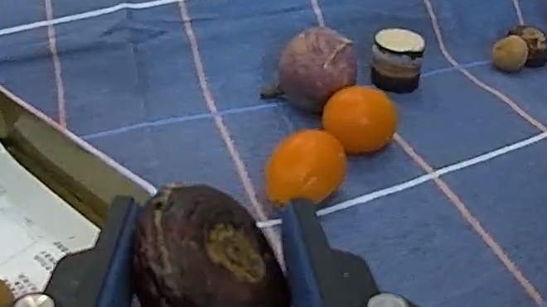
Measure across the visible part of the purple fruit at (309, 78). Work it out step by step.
True size ≈ 4.8 cm
Edge pixels: (291, 104), (341, 35)
Apparent size = √((341 - 291)² + (104 - 35)²) = 85 px
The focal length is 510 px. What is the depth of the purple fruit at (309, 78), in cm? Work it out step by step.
Distance from the camera = focal length × true size / apparent size = 510 × 4.8 / 85 = 28.8 cm
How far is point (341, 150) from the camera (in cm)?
22.7
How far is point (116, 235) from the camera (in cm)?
9.9
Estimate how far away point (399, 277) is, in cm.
18.7
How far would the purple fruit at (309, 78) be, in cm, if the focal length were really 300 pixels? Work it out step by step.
Distance from the camera = focal length × true size / apparent size = 300 × 4.8 / 85 = 16.9 cm
